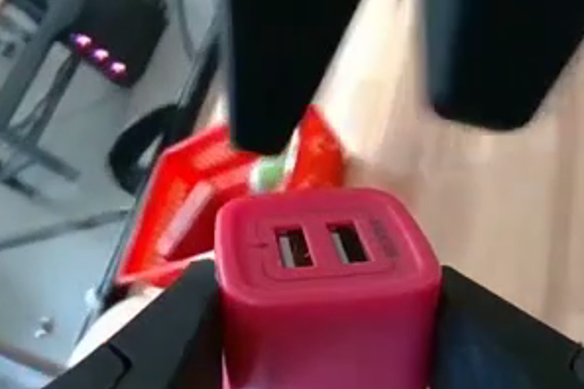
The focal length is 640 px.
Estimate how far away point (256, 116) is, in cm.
13.0
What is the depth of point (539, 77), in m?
0.07
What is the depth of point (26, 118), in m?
3.56
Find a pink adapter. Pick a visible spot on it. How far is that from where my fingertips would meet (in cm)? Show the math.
Where the fingertips would meet: at (324, 307), depth ≈ 11.0 cm
Pink adapter: at (329, 268), depth ≈ 9.3 cm
Forward = object depth - fingertip depth = 9.3 - 11.0 = -1.7 cm
Right of the fingertips ≈ -0.1 cm
Down from the fingertips ≈ -0.9 cm
Distance = √(forward² + right² + down²) = √((-1.7)² + (-0.1)² + (-0.9)²) = 1.9 cm
